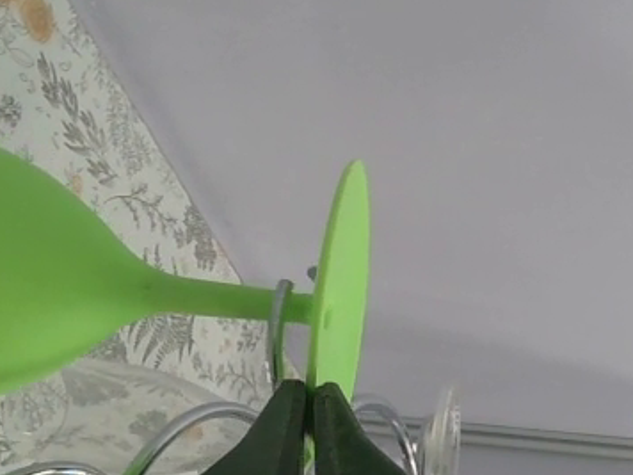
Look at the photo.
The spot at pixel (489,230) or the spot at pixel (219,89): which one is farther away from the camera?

Probably the spot at pixel (489,230).

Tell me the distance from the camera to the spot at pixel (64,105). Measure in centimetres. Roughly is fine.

Approximately 46 centimeters.

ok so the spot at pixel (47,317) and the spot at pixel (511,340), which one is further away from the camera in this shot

I think the spot at pixel (511,340).

